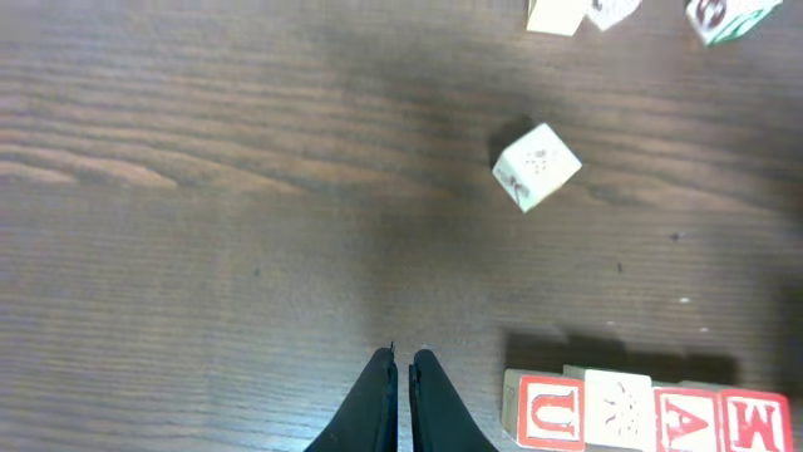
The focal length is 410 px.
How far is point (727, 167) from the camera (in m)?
0.24
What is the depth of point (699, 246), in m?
0.23
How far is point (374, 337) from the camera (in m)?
0.22
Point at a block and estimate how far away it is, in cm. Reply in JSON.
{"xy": [536, 165], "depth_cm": 20.9}
